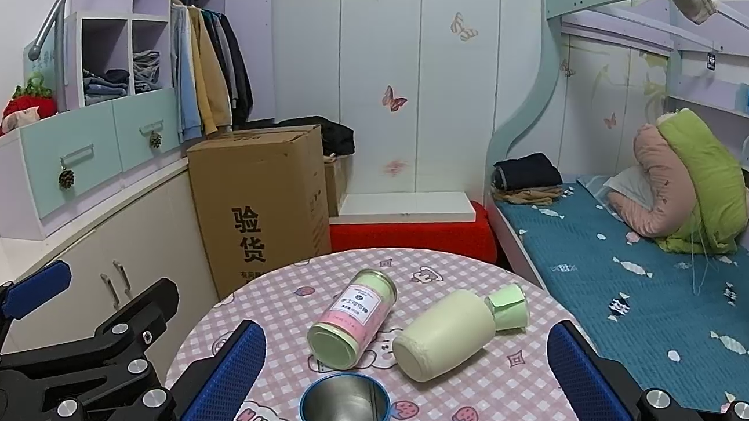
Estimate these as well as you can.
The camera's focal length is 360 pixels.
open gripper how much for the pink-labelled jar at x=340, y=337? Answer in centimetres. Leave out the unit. 6.5
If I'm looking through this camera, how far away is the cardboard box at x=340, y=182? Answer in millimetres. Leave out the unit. 1737
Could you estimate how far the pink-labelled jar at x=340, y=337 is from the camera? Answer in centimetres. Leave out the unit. 38.8
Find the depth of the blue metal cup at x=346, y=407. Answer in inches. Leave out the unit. 9.9
